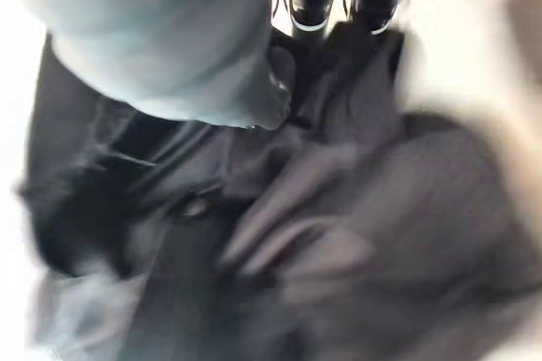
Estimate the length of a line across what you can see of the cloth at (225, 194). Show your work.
Real span: about 21.6 cm
Opposite edges: (24, 194), (506, 194)
Apparent span = 506 - 24 = 482 px
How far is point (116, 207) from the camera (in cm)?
13.5
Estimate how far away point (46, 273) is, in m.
0.148
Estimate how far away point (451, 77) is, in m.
0.164
